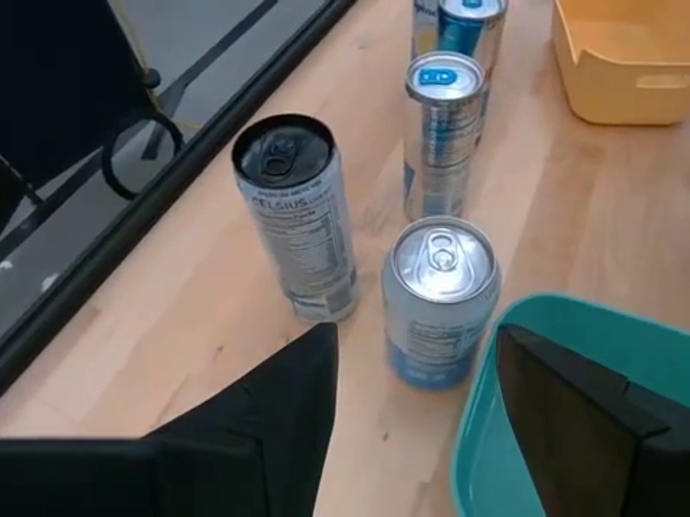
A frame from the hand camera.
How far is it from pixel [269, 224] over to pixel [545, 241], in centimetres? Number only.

24.4

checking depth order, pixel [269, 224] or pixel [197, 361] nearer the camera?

pixel [269, 224]

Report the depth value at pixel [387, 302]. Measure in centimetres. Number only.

25.9

